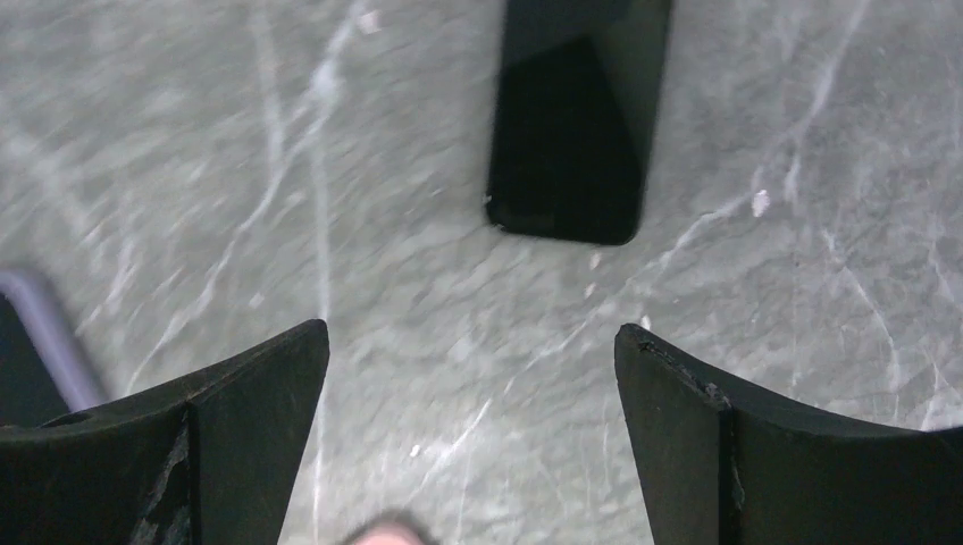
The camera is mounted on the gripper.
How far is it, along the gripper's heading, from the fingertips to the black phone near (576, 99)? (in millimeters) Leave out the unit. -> 116
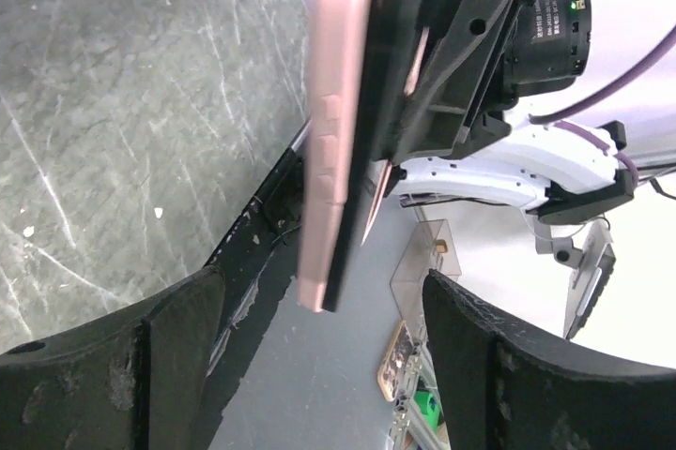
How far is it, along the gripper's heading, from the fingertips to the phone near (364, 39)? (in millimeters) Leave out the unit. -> 14
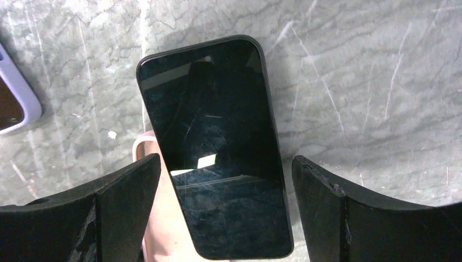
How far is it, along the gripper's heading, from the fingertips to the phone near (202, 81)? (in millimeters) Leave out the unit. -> 18
